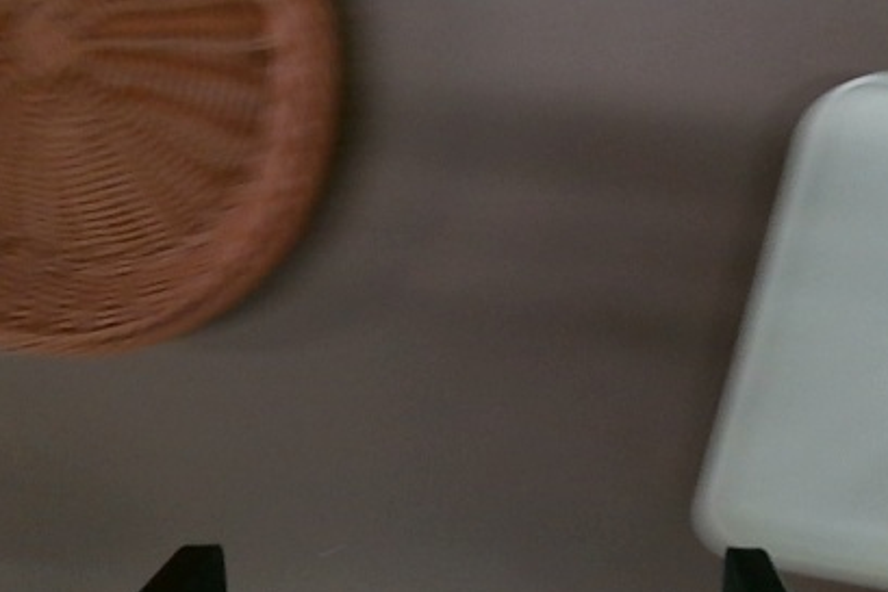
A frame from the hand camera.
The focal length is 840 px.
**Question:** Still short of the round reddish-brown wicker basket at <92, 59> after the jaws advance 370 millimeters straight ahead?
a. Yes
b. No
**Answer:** b. No

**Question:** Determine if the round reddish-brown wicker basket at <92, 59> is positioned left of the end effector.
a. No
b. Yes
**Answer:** b. Yes

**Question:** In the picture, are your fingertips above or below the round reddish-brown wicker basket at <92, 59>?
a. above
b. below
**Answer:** b. below

